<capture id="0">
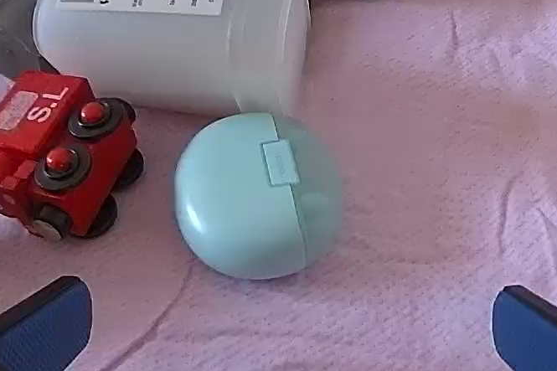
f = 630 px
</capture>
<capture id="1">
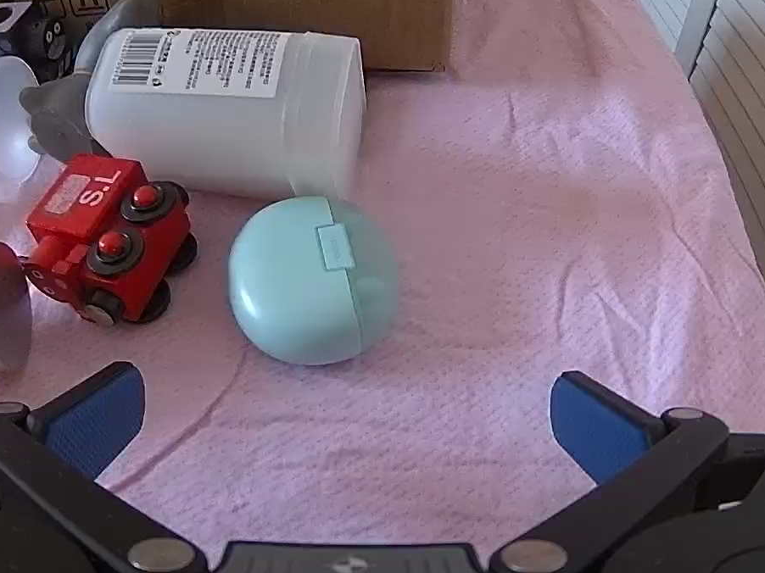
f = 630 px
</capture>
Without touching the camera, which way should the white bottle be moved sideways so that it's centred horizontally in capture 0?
Right.
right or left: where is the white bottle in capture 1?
Left.
